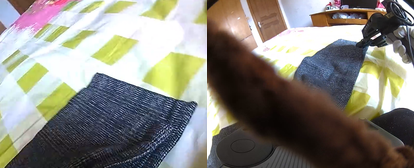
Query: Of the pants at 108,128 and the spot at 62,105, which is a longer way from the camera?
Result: the spot at 62,105
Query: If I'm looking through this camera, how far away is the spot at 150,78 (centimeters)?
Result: 23.5 centimetres
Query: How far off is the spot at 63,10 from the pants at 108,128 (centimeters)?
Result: 53.2 centimetres
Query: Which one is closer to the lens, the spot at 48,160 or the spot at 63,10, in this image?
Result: the spot at 48,160
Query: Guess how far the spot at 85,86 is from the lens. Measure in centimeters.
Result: 28.0 centimetres
